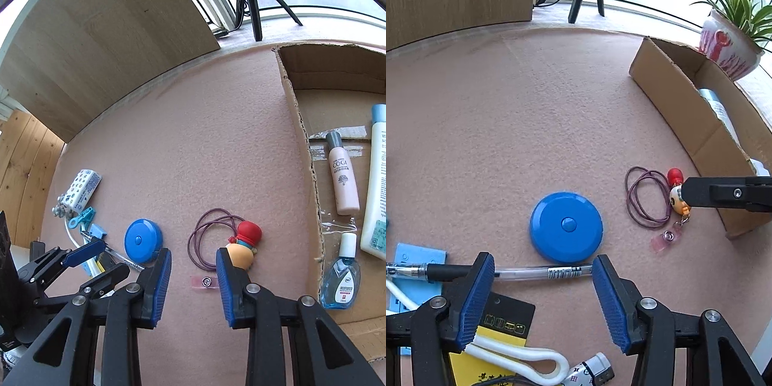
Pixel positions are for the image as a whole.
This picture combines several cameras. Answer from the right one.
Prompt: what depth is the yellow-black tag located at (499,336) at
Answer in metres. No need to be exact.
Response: 0.11 metres

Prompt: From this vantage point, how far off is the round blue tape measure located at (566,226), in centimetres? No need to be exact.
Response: 15 centimetres

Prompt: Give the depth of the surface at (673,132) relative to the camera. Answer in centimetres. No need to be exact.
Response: 25 centimetres

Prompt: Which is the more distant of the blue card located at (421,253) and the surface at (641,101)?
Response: The surface at (641,101)

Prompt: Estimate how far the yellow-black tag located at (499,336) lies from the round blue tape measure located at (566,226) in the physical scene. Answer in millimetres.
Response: 84 millimetres

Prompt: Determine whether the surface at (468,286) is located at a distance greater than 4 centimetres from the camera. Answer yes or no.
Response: Yes

